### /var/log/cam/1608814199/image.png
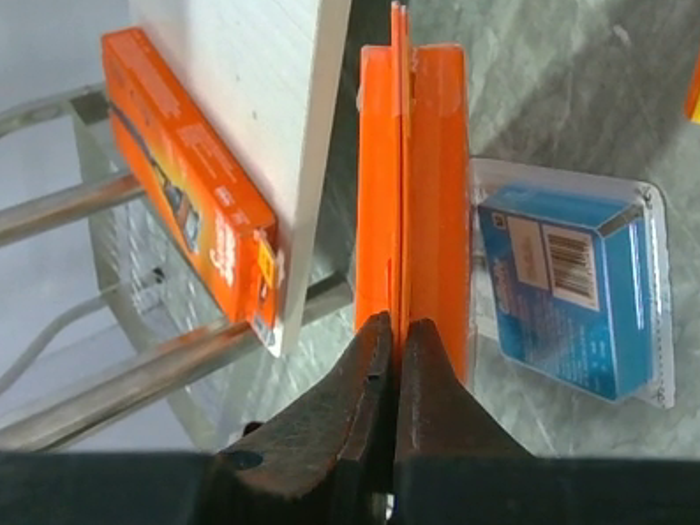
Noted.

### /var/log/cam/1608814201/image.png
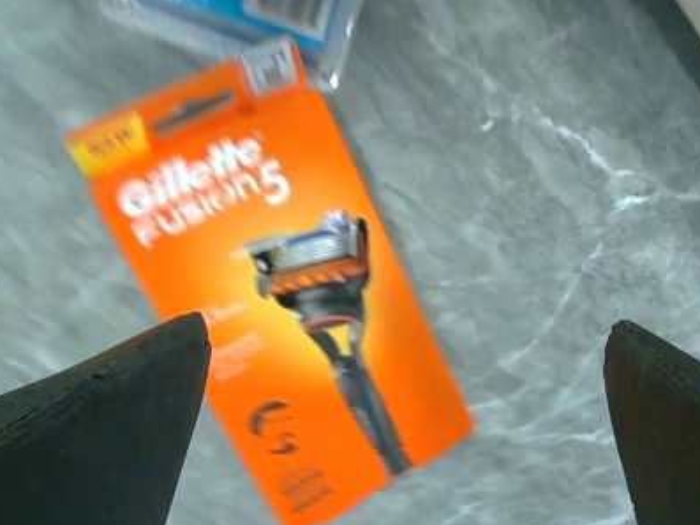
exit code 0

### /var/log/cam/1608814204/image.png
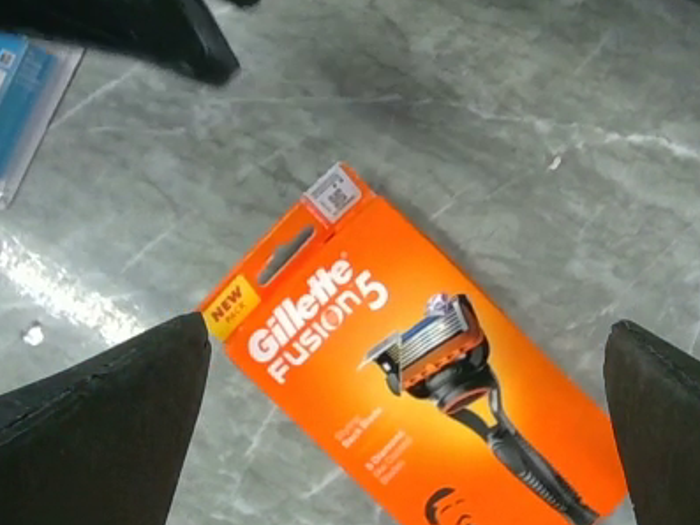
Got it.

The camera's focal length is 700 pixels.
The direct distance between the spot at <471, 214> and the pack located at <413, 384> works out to 8.8 centimeters.
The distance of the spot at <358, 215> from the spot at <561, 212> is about 10.1 centimeters.
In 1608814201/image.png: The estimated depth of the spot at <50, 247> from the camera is 30.2 centimeters.
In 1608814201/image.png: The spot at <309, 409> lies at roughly 31.1 centimeters from the camera.
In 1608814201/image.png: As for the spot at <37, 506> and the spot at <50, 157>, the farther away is the spot at <50, 157>.
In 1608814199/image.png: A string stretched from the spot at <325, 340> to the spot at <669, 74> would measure 40.7 centimeters.
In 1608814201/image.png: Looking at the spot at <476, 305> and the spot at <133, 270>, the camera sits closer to the spot at <133, 270>.
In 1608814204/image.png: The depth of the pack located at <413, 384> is 31.2 centimeters.
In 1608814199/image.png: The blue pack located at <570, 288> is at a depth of 27.7 centimeters.
